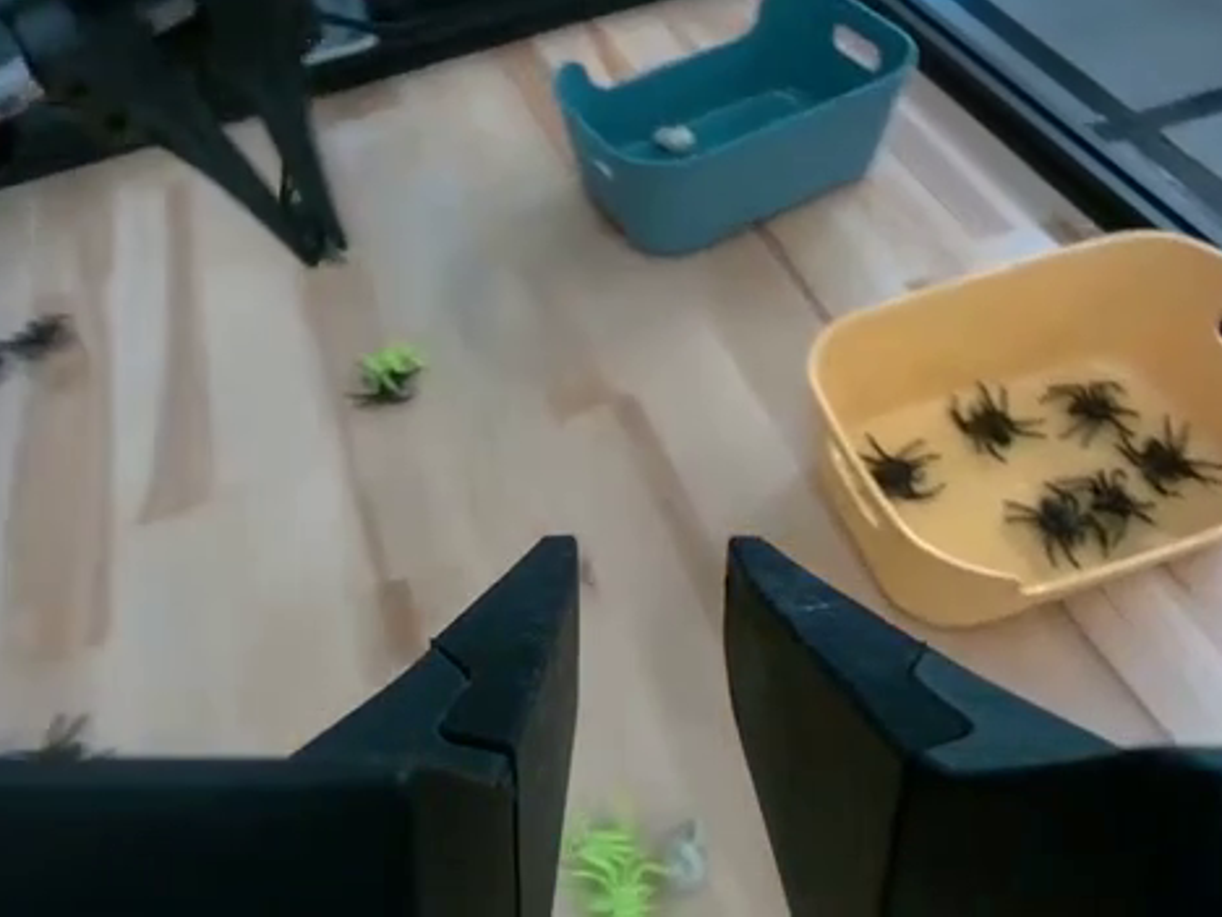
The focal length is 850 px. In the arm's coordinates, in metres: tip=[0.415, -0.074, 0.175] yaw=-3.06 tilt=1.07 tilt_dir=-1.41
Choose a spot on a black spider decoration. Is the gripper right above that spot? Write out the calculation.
Black spider decoration: at (1163, 461)
Going straight down, the gripper lands at: (702, 895)
Gap right in the picture ≈ 0.175 m
Gap up in the picture ≈ 0.133 m
Picture right, in the arm's axes = (cos(yaw), sin(yaw)) = (cos(-3.06), sin(-3.06)) = (-0.997, -0.082)
Picture up, in the arm's axes = (-sin(yaw), cos(yaw)) = (0.082, -0.997)
Move = gap right × picture right + gap up × picture up = 0.175 × (-0.997, -0.082) + 0.133 × (0.082, -0.997) = (-0.164, -0.147) m
Target = tip + move = (0.415, -0.074) + (-0.164, -0.147) = (0.251, -0.221) m
Distance to move = √((-0.164)² + (-0.147)²) = 0.220 m
Lined up (within 0.02 m)? 0.220 ≥ 0.02, so no
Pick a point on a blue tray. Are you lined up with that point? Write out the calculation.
Blue tray: at (821, 118)
Going straight down, the gripper lands at: (702, 895)
Gap right in the picture ≈ 0.075 m
Gap up in the picture ≈ 0.282 m
Picture right, in the arm's axes = (cos(yaw), sin(yaw)) = (cos(-3.06), sin(-3.06)) = (-0.997, -0.082)
Picture up, in the arm's axes = (-sin(yaw), cos(yaw)) = (0.082, -0.997)
Move = gap right × picture right + gap up × picture up = 0.075 × (-0.997, -0.082) + 0.282 × (0.082, -0.997) = (-0.052, -0.287) m
Target = tip + move = (0.415, -0.074) + (-0.052, -0.287) = (0.363, -0.361) m
Distance to move = √((-0.052)² + (-0.287)²) = 0.292 m
Lined up (within 0.02 m)? 0.292 ≥ 0.02, so no
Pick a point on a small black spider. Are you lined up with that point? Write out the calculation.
Small black spider: at (985, 421)
Going straight down, the gripper lands at: (702, 895)
Gap right in the picture ≈ 0.119 m
Gap up in the picture ≈ 0.155 m
Picture right, in the arm's axes = (cos(yaw), sin(yaw)) = (cos(-3.06), sin(-3.06)) = (-0.997, -0.082)
Picture up, in the arm's axes = (-sin(yaw), cos(yaw)) = (0.082, -0.997)
Move = gap right × picture right + gap up × picture up = 0.119 × (-0.997, -0.082) + 0.155 × (0.082, -0.997) = (-0.106, -0.164) m
Target = tip + move = (0.415, -0.074) + (-0.106, -0.164) = (0.309, -0.238) m
Distance to move = √((-0.106)² + (-0.164)²) = 0.195 m
Lined up (within 0.02 m)? 0.195 ≥ 0.02, so no
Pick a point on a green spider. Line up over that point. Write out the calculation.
Green spider: at (392, 367)
Going straight down, the gripper lands at: (702, 895)
Gap right in the picture ≈ -0.116 m
Gap up in the picture ≈ 0.204 m
Picture right, in the arm's axes = (cos(yaw), sin(yaw)) = (cos(-3.06), sin(-3.06)) = (-0.997, -0.082)
Picture up, in the arm's axes = (-sin(yaw), cos(yaw)) = (0.082, -0.997)
Move = gap right × picture right + gap up × picture up = -0.116 × (-0.997, -0.082) + 0.204 × (0.082, -0.997) = (0.132, -0.194) m
Target = tip + move = (0.415, -0.074) + (0.132, -0.194) = (0.547, -0.268) m
Distance to move = √(0.132² + (-0.194)²) = 0.235 m
Lined up before the move (within 0.02 m)? 0.235 ≥ 0.02, so no
